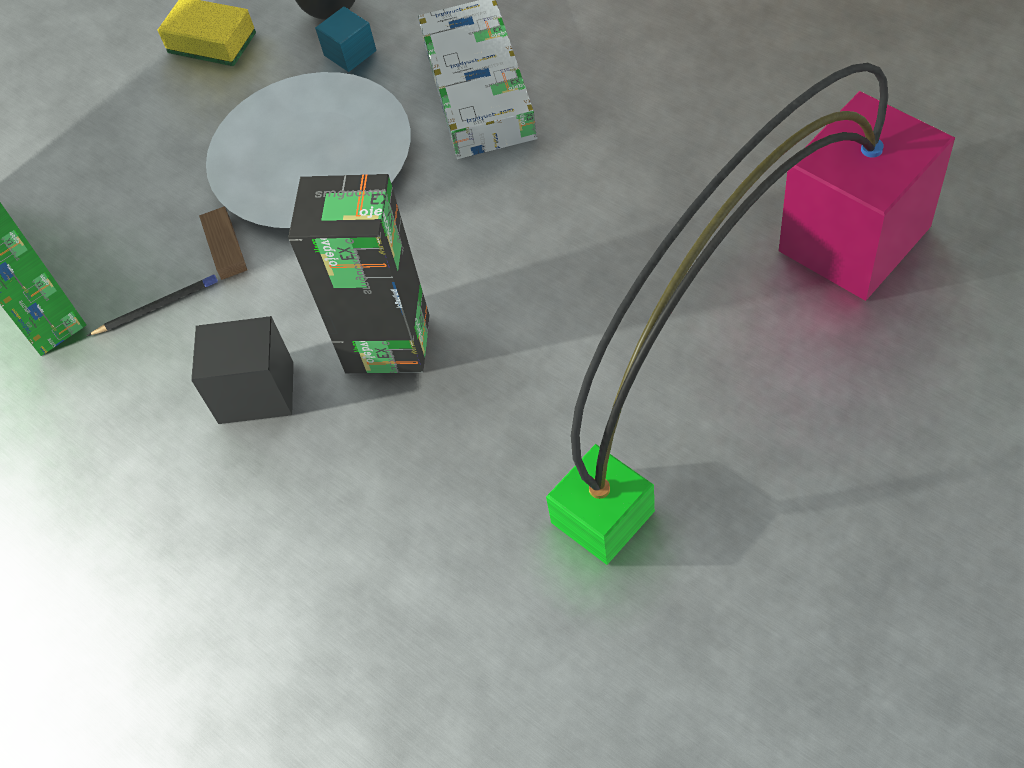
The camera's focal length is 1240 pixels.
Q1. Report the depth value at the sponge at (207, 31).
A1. roughly 136 cm

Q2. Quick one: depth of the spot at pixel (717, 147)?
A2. roughly 124 cm

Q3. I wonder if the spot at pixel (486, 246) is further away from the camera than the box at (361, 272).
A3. yes

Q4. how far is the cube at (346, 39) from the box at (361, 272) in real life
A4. roughly 42 cm

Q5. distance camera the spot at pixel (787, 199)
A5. roughly 109 cm

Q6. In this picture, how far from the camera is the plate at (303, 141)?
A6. roughly 130 cm

